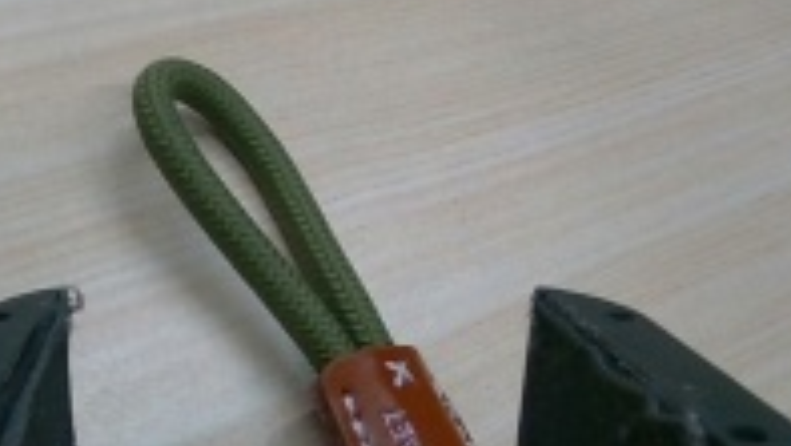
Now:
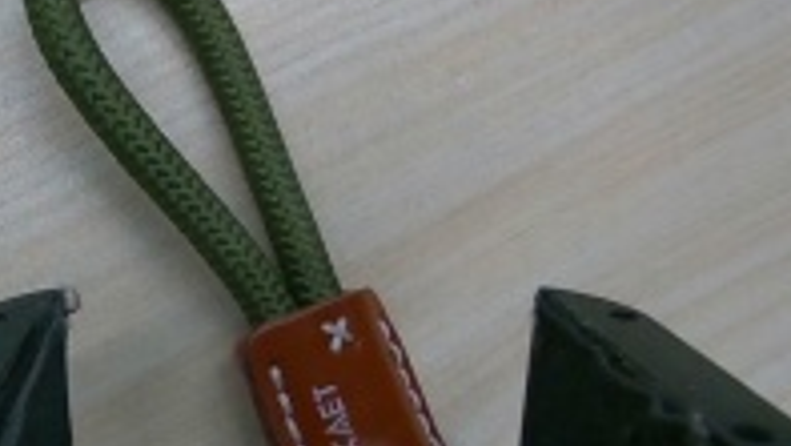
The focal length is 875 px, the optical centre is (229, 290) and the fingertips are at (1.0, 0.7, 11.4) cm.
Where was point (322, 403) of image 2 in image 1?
[392, 427]
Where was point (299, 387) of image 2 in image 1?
[370, 413]
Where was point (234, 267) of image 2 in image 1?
[300, 322]
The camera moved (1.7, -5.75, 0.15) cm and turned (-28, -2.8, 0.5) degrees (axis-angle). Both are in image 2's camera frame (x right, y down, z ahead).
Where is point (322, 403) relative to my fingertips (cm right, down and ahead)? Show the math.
In image 1: (392, 427)
Lens distortion: small
Corrected for the turn = (392, 427) rotated by (28, 2.8, -0.5) degrees = (445, -16)
Shift in y = -16 - 403 = -419 px
Pixels from centre = -16 - 290 = -306 px
Depth = (focal length × move down - pixels from centre × move ahead) / shift = (875 × (-5.75) - (-306) × 0.15) / (-419) = (-5031.25 - (-45.9)) / (-419) = -4985.35 / (-419) = 11.9 cm
Right of the camera = (x - centre x) × depth / focal length = (322 - 229) × 11.9 / 875 = 1.3 cm
Down from the camera = (y - centre y) × depth / focal length = (403 - 290) × 11.9 / 875 = 1.5 cm
From the fingertips = (right, down, depth) - fingertips = (1.3, 1.5, 11.9) - (1.0, 0.7, 11.4) = (0.3, 0.8, 0.5) cm
Between the fingers? yes
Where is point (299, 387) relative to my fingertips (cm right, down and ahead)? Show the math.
In image 1: (370, 413)
Lens distortion: small
Corrected for the turn = (370, 413) rotated by (28, 2.8, -0.5) degrees = (423, -31)
Shift in y = -31 - 387 = -418 px
Pixels from centre = -31 - 290 = -321 px
Depth = (focal length × move down - pixels from centre × move ahead) / shift = (875 × (-5.75) - (-321) × 0.15) / (-418) = (-5031.25 - (-48.15)) / (-418) = -4983.1 / (-418) = 11.9 cm
Right of the camera = (x - centre x) × depth / focal length = (299 - 229) × 11.9 / 875 = 1.0 cm
Down from the camera = (y - centre y) × depth / focal length = (387 - 290) × 11.9 / 875 = 1.3 cm
From the fingertips = (right, down, depth) - fingertips = (1.0, 1.3, 11.9) - (1.0, 0.7, 11.4) = (0.0, 0.6, 0.5) cm
Between the fingers? yes
